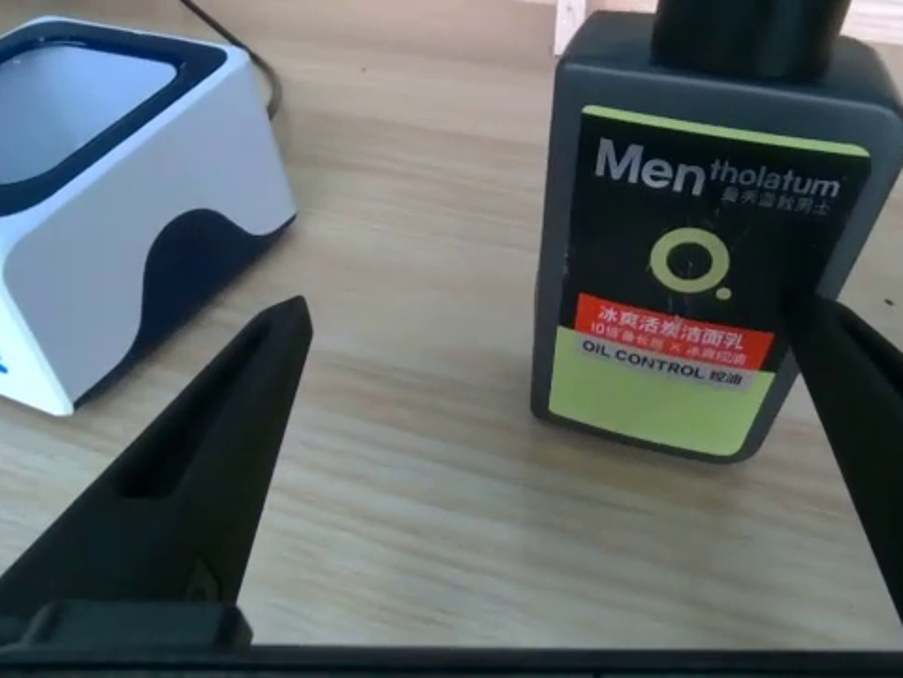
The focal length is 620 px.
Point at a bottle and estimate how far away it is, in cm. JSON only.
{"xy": [728, 149], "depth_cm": 11.6}
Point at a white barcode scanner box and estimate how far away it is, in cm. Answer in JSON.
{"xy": [102, 194], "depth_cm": 15.5}
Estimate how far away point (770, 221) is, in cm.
12.2
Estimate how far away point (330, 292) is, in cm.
22.8
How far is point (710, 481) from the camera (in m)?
0.178
